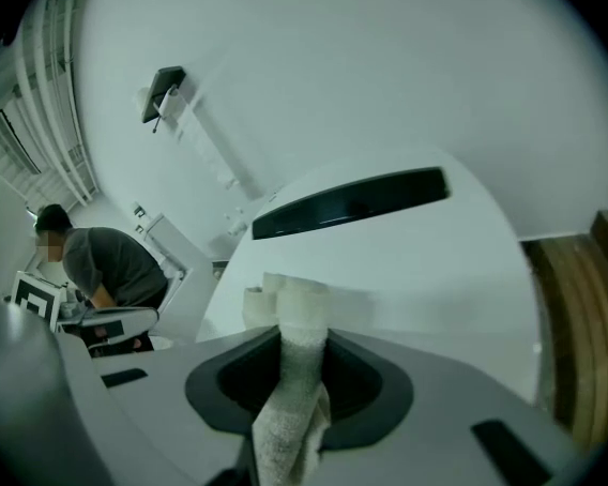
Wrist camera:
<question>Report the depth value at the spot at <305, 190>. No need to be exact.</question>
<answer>Roughly 26 centimetres from the viewpoint.</answer>
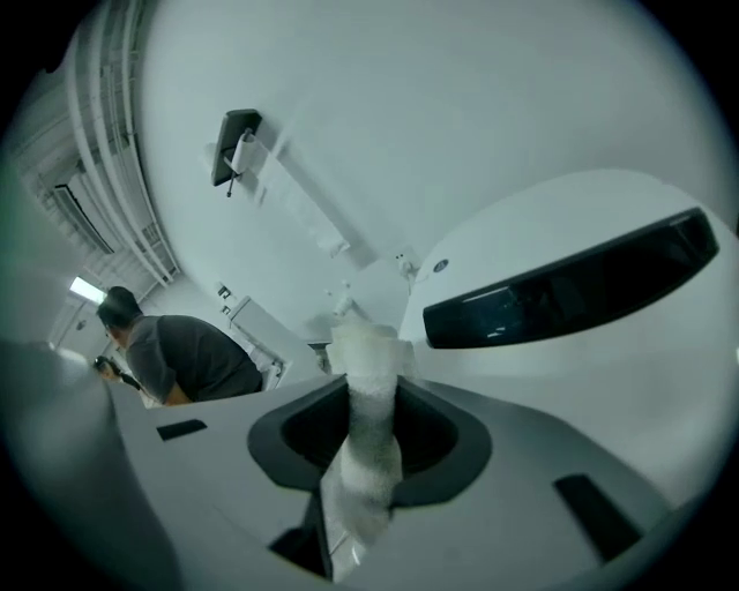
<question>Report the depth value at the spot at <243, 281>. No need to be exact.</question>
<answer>Roughly 118 centimetres from the viewpoint.</answer>
